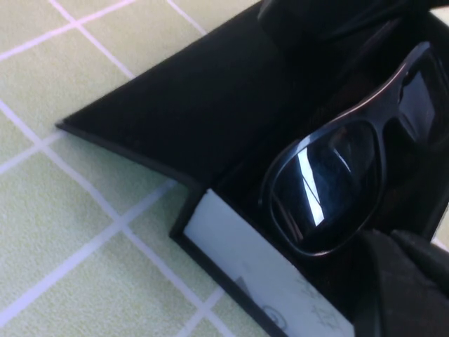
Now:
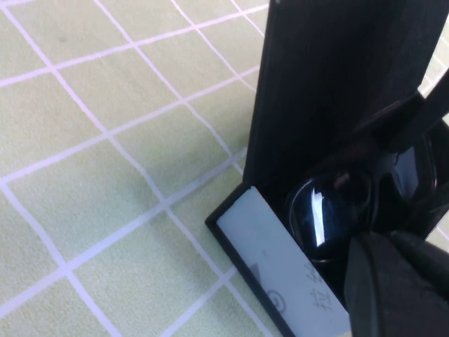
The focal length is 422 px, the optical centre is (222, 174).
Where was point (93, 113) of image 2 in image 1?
[22, 120]
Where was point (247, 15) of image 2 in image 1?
out of view
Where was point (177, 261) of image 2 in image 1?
[139, 296]
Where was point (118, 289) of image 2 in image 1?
out of view
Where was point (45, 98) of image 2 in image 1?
out of view
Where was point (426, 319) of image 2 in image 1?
on the gripper
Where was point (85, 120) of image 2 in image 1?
[11, 130]
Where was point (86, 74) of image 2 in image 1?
[13, 72]
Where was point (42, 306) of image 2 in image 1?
out of view
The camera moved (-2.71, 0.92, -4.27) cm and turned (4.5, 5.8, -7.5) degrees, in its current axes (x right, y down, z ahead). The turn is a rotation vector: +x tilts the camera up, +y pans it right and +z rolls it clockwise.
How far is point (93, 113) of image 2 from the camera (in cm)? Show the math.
Match in image 1: (22, 120)
Lens distortion: small
Without the rotation = (22, 120) rotated by (-4.5, -5.8, 7.5) degrees = (-24, 122)
Shift in x = -24 - 93 = -117 px
Pixels from centre = -24 - 222 = -246 px
Depth = (focal length * move right - pixels from centre * move ahead) / shift = (422 * (-2.71) - (-246) * (-4.27)) / (-117) = (-1143.62 - 1050.42) / (-117) = -2194.04 / (-117) = 18.8 cm
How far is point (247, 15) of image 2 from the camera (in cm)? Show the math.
Match in image 1: out of view, so can't triangulate
Depth ~ 28.6 cm
